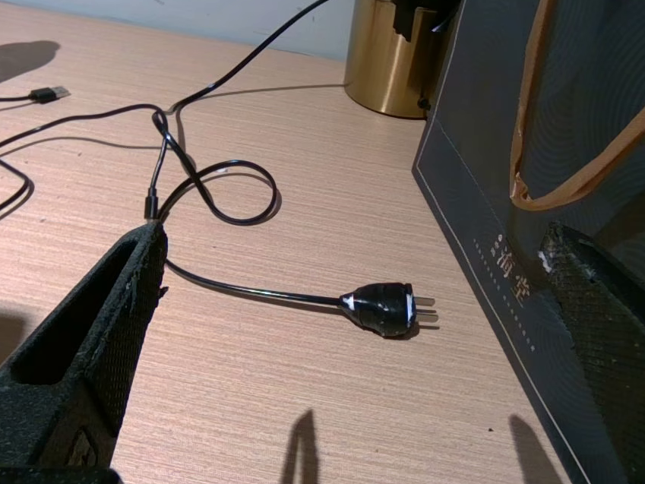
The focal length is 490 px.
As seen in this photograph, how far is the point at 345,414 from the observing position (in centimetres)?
26.2

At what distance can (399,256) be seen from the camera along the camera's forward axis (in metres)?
0.36

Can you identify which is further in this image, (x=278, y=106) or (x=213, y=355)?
(x=278, y=106)

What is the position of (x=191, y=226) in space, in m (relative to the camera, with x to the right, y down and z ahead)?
(-0.095, -0.011, 0.355)

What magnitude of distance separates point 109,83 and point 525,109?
40.4 centimetres

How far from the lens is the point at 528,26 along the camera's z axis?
0.27 metres

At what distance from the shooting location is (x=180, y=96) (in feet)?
1.60

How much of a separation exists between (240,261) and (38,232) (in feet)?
0.45

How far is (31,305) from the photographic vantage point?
0.939 feet

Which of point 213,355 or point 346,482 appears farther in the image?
point 213,355

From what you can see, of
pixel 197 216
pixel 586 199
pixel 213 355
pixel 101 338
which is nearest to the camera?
pixel 101 338

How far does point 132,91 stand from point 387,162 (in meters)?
0.26

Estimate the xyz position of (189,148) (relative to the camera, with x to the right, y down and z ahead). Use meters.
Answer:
(-0.115, -0.081, 0.426)

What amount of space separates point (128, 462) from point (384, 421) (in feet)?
0.43

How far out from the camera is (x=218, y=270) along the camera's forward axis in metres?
0.33

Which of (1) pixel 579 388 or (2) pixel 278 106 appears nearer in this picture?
(1) pixel 579 388

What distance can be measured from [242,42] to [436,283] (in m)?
0.41

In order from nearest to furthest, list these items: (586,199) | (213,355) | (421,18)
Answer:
(586,199) → (213,355) → (421,18)

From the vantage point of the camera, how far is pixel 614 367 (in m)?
0.09

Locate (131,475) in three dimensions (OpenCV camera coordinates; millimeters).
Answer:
(-88, 108, 223)

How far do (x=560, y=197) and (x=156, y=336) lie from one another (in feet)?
0.74

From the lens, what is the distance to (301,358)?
0.29 m

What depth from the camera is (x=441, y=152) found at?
0.38 m
